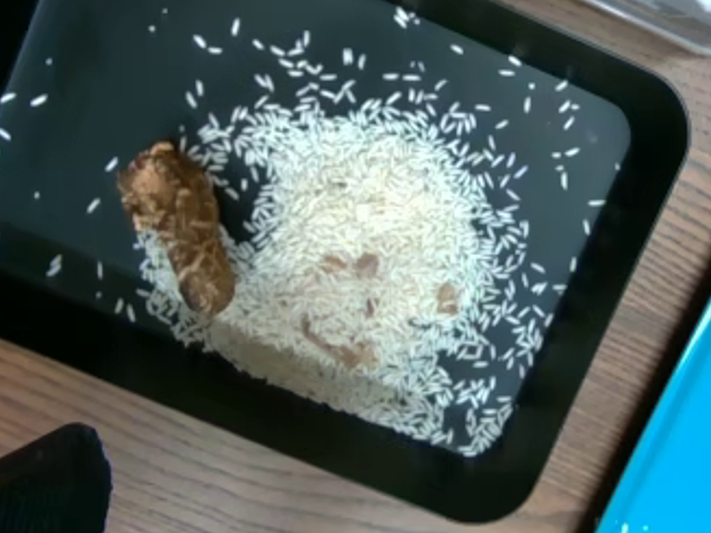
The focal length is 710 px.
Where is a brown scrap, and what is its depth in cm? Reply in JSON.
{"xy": [164, 183], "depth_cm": 26.9}
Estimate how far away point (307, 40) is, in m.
0.288
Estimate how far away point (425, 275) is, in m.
0.296
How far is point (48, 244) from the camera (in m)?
0.294
